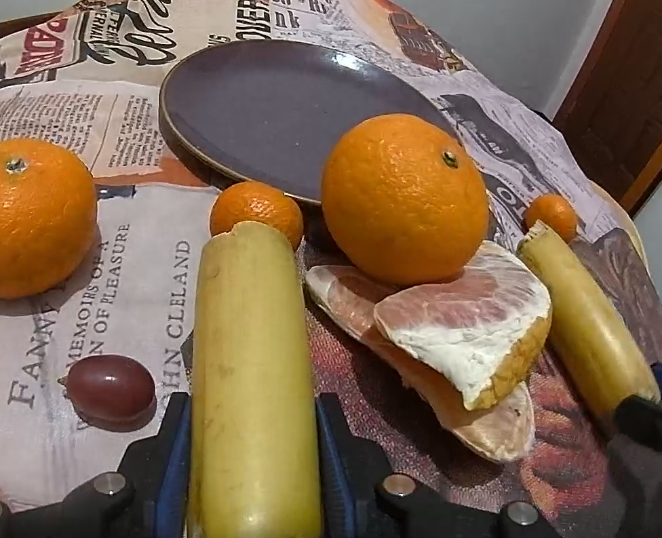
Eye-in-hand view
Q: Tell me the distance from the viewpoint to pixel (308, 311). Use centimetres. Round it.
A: It's about 15 centimetres away.
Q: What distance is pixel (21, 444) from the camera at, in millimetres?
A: The camera is 88 millimetres from pixel (21, 444).
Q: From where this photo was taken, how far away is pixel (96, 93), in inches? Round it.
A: 8 inches, roughly.
